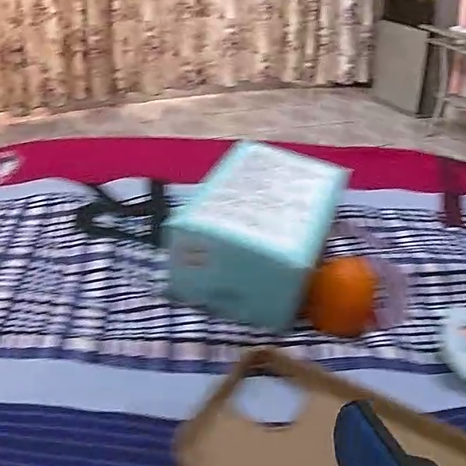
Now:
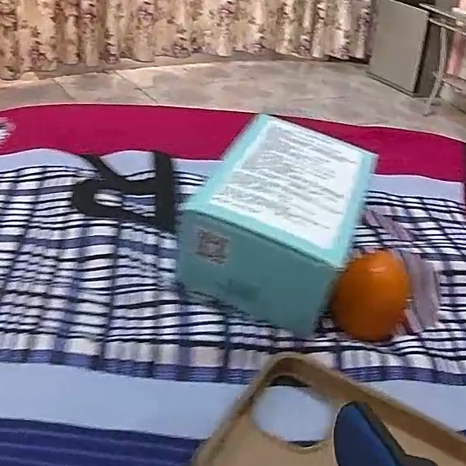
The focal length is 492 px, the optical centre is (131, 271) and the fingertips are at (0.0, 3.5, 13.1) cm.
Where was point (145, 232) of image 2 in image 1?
[141, 247]
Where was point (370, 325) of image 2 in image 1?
[341, 322]
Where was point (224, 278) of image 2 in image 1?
[206, 284]
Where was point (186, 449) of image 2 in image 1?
[171, 428]
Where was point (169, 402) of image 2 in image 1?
[156, 388]
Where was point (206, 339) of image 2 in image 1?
[192, 336]
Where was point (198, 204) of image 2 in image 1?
[178, 220]
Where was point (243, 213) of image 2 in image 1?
[217, 225]
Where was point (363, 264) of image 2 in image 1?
[334, 269]
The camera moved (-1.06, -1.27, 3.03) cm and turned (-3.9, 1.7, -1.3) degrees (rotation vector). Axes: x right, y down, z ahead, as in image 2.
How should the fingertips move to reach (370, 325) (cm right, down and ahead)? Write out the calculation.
In image 1: (341, 322)
Lens distortion: too large to triangulate
Depth ~ 20.2 cm
Right of the camera ~ 10.8 cm
Down from the camera ~ 2.4 cm
Offset = (right, down, depth) - fingertips = (10.8, 2.4, 20.2) - (0.0, 3.5, 13.1) = (10.8, -1.1, 7.1) cm
Between the fingers? no
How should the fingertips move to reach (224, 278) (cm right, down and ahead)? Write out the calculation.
In image 1: (206, 284)
Lens distortion: small
Without the rotation = (206, 284) rotated by (3.9, -1.7, 1.3) degrees = (191, 252)
Disparity in x = 191 - 224 = -33 px
Pixels from centre = 191 - 131 = 60 px
Depth = (focal length * move right - pixels from centre * move ahead) / disparity = (492 * (-1.06) - 60 * 3.03) / (-33) = (-521.52 - 181.8) / (-33) = -703.32 / (-33) = 21.3 cm
Right of the camera = (x - centre x) * depth / focal length = (224 - 131) * 21.3 / 492 = 4.0 cm
Down from the camera = (y - centre y) * depth / focal length = (278 - 271) * 21.3 / 492 = 0.3 cm
Offset = (right, down, depth) - fingertips = (4.0, 0.3, 21.3) - (0.0, 3.5, 13.1) = (4.0, -3.2, 8.2) cm
Between the fingers? no
